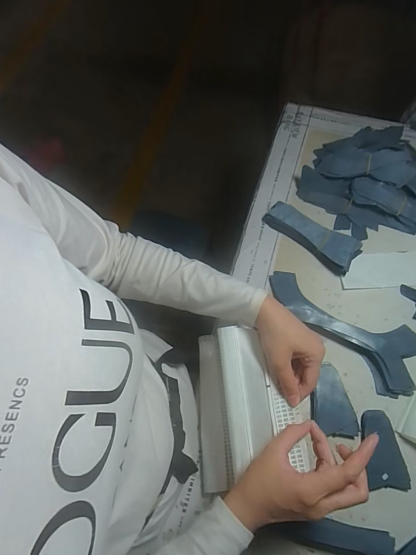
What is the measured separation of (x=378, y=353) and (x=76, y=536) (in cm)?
41.9

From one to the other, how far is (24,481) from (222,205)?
2313 mm

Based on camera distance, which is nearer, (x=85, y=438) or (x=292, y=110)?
(x=85, y=438)

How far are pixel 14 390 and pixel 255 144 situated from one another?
7.122 feet

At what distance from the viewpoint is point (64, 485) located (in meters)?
0.159

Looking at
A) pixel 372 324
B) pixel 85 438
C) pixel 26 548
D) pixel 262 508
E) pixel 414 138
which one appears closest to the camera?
pixel 26 548

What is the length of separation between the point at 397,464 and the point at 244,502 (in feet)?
0.810

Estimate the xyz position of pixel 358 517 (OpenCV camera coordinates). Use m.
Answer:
(0.197, 0.313, 0.363)

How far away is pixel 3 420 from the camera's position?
5.79 inches

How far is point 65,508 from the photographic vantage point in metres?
0.157

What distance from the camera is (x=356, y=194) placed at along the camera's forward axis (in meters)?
0.534

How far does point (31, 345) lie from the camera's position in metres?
0.164

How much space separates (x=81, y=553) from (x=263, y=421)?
0.724ft

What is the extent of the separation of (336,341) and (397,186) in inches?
11.68

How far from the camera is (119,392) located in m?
0.195

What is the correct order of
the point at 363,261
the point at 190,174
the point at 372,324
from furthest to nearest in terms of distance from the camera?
1. the point at 190,174
2. the point at 363,261
3. the point at 372,324

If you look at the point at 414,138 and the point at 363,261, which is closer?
the point at 363,261

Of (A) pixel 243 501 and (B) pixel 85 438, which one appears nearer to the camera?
(B) pixel 85 438

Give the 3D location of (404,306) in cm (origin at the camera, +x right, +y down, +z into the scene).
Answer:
(33.4, 4.9, 48.0)

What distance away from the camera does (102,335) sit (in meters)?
0.193

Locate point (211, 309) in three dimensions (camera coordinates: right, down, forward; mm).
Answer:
(8, 40, 375)

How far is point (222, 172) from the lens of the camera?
227.0 cm

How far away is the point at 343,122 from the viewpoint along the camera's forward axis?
2.159ft
